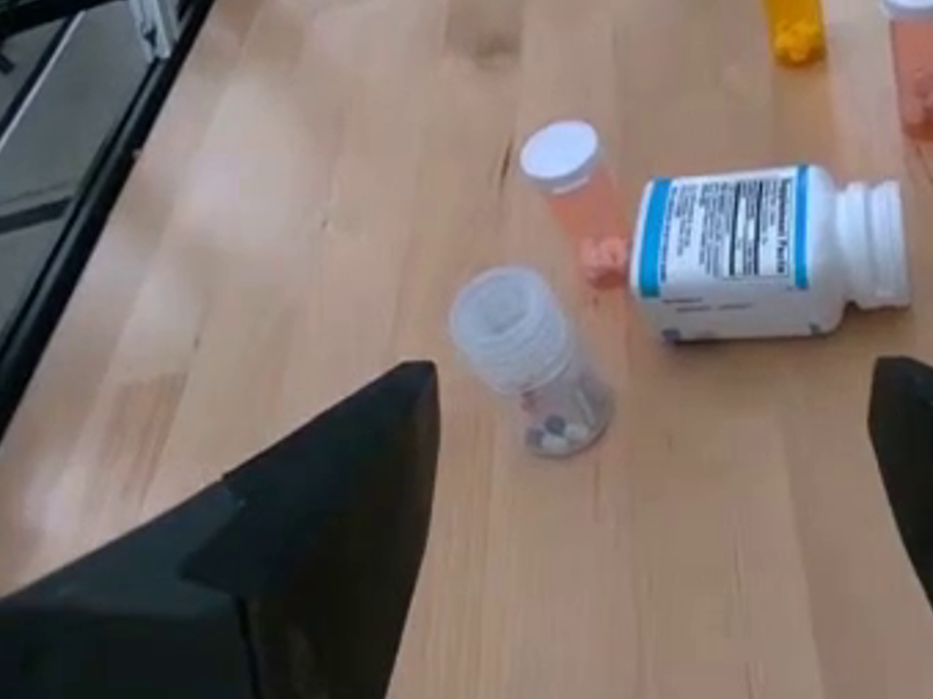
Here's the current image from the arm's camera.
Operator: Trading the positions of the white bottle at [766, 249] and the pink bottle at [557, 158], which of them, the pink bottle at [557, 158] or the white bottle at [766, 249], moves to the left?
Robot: the white bottle
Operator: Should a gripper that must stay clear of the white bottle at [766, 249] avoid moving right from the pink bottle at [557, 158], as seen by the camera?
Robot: yes
